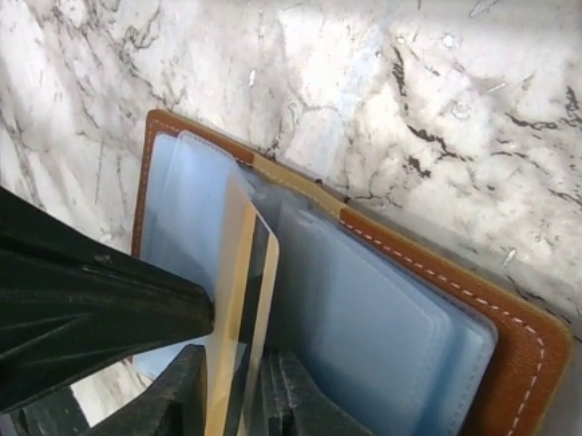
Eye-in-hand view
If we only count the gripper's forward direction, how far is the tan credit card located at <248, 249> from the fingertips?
1.7 cm.
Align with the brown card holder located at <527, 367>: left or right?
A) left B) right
B
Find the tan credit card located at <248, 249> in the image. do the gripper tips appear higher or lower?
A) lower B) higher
A
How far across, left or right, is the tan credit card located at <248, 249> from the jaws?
Right: 0.3 cm.
